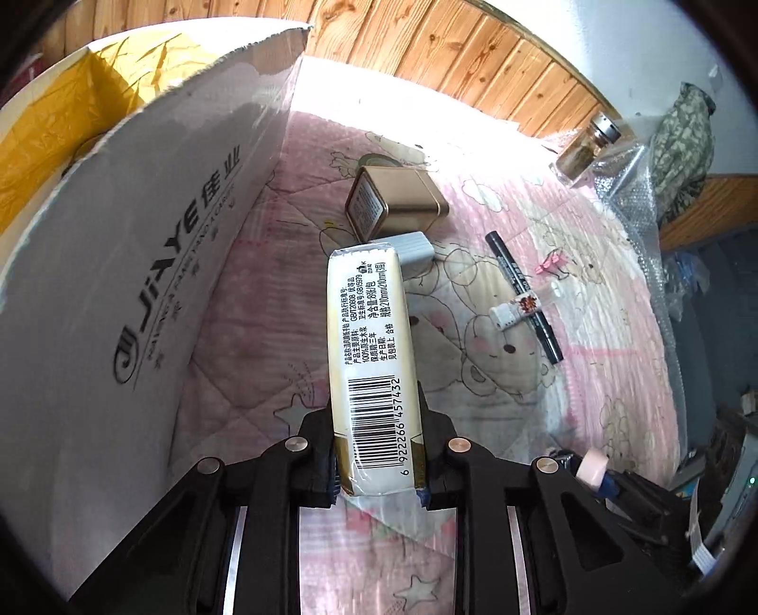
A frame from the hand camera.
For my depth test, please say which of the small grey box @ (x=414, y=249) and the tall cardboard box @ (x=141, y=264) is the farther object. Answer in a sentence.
In this photo, of the small grey box @ (x=414, y=249) and the tall cardboard box @ (x=141, y=264), the more distant one is the small grey box.

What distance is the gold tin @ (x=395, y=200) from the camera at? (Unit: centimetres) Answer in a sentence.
The camera sees the gold tin @ (x=395, y=200) at a depth of 17 cm.

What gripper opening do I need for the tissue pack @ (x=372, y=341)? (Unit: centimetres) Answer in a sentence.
The tissue pack @ (x=372, y=341) measures 3 cm across.

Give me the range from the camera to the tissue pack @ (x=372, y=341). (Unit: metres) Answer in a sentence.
Along the camera's viewing axis, the tissue pack @ (x=372, y=341) is 0.09 m out.

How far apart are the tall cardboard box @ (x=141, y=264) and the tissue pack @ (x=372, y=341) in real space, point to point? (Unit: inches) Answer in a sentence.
The vector from the tall cardboard box @ (x=141, y=264) to the tissue pack @ (x=372, y=341) has a length of 3 in.

